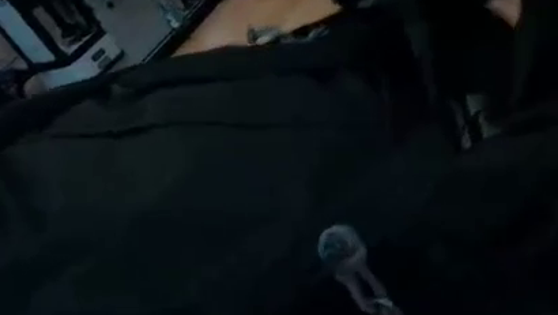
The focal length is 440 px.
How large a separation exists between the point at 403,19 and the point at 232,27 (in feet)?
1.355

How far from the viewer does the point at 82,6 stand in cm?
366.2

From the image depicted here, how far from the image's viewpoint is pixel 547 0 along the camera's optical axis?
229mm

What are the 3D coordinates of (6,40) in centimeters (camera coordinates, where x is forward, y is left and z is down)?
(353.1, 203.9, -87.1)

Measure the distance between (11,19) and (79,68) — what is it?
1.707 feet

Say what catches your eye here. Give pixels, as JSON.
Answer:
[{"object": "backpack", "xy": [147, 187]}]

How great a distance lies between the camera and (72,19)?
362.8 centimetres

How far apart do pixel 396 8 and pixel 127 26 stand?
13.888 feet

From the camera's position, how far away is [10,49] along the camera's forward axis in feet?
11.900

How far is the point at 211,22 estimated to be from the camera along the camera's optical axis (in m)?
0.697

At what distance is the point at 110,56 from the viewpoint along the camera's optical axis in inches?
148.45

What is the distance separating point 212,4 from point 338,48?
507 millimetres

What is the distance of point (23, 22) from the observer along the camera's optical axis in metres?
3.322

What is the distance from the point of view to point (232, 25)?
656 millimetres

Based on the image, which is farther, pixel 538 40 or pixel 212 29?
pixel 212 29

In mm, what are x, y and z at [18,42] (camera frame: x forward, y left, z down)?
(3482, 1925, -841)
